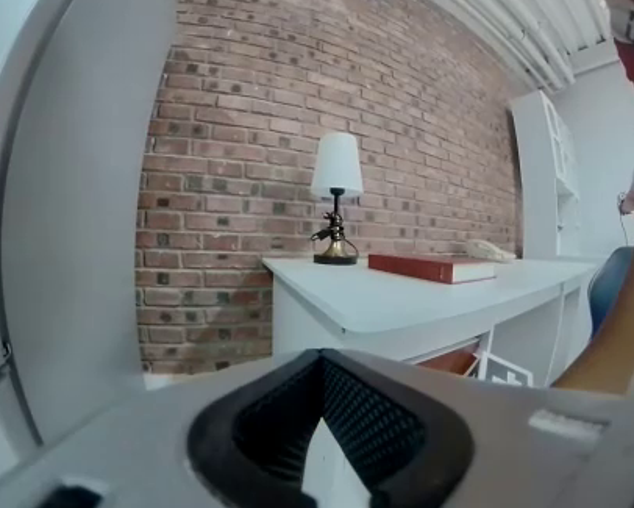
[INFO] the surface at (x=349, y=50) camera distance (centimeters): 81.3
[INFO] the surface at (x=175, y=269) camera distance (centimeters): 65.1
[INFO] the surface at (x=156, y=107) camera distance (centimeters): 57.5
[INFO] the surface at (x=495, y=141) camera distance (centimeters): 127.3
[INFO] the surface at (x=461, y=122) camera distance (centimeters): 111.4
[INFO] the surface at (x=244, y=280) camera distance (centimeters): 73.5
